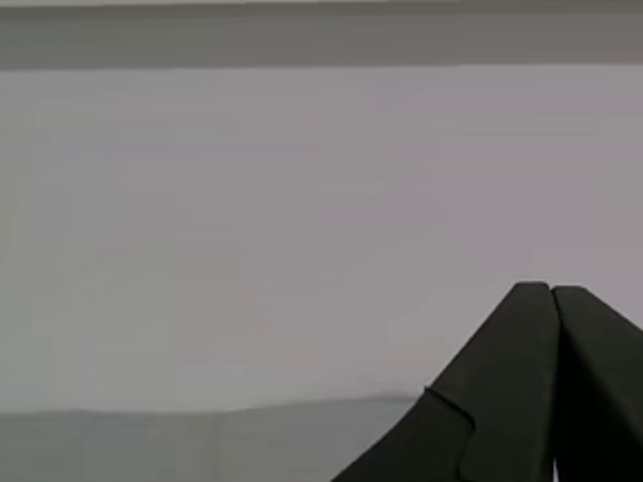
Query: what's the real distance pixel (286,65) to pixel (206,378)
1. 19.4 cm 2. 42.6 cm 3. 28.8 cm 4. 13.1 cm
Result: 1
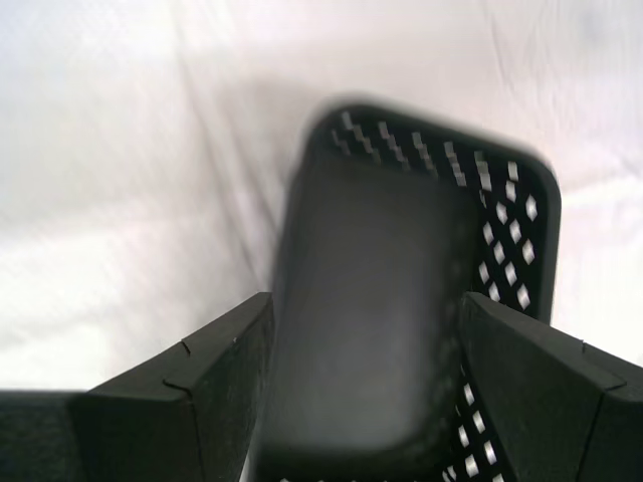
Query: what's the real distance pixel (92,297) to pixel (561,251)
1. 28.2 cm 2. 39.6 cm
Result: 1
